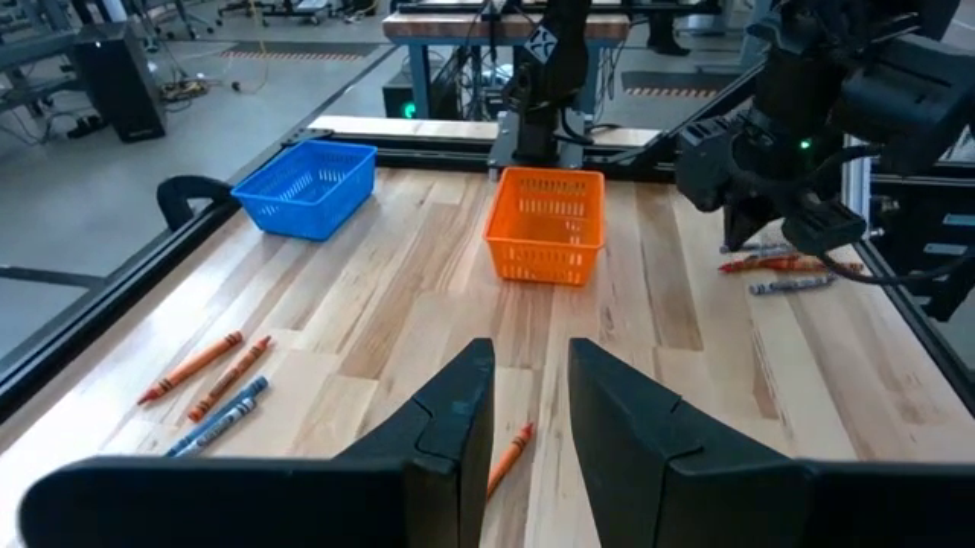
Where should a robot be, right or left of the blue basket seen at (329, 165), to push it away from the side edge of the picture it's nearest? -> left
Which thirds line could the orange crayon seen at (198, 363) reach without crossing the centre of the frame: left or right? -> left
